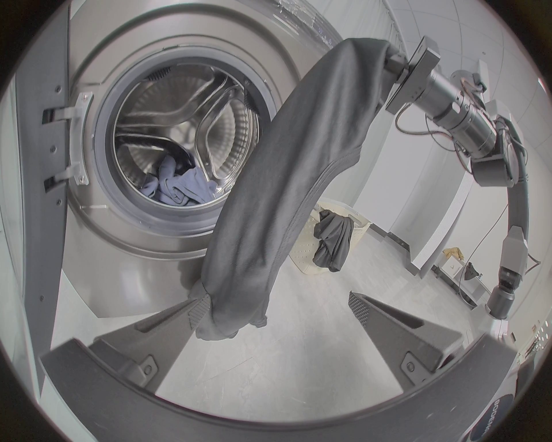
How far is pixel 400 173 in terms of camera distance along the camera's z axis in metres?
1.768

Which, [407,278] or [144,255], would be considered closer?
[144,255]

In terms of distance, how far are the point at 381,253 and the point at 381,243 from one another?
1.278 ft

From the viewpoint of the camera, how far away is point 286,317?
49.8 centimetres

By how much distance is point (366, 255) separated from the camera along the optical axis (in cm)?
121.8

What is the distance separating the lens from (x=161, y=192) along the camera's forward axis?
326 millimetres

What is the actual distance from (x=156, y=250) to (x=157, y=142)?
1.116 ft

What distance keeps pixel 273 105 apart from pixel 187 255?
1.144 feet

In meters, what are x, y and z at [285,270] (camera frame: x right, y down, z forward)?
(0.045, 0.255, 0.725)

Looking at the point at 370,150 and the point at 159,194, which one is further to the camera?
the point at 370,150

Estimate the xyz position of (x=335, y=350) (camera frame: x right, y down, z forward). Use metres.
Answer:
(0.217, 0.480, 0.413)

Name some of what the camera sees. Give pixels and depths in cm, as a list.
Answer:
- drum (224, 127): 45.3 cm

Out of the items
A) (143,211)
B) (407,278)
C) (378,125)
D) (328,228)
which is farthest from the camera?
(378,125)

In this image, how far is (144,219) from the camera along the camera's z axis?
20.8cm

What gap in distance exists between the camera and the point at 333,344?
0.435 m

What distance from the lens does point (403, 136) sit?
1.633m

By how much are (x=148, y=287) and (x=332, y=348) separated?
614 millimetres

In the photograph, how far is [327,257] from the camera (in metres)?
0.610
